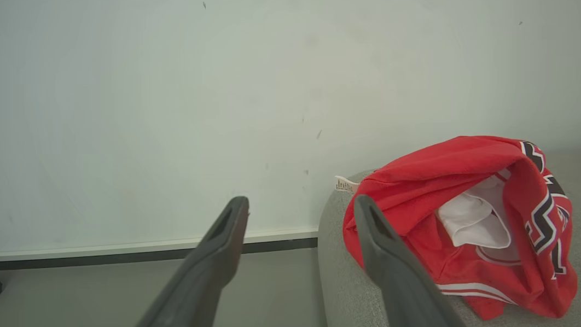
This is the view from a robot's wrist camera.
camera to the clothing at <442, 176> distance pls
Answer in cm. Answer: 21.4 centimeters
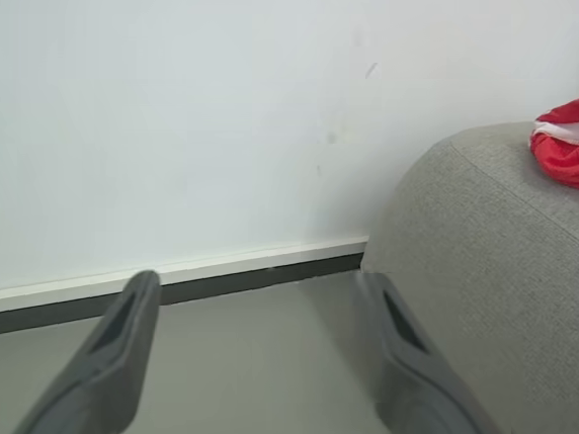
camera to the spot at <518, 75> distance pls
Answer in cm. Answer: 77.6 centimeters
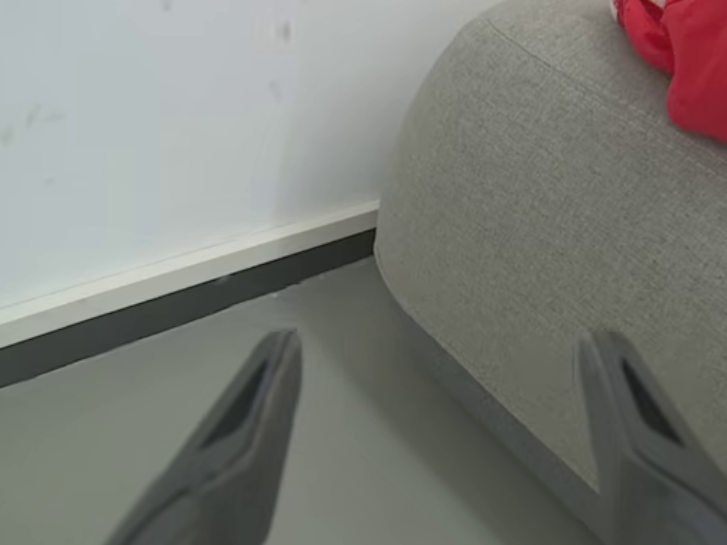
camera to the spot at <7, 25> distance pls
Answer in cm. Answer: 43.1 centimeters
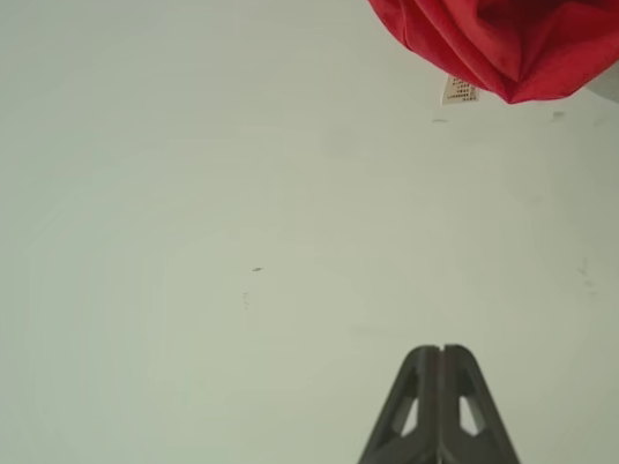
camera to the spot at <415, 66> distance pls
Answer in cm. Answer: 60.7 centimeters
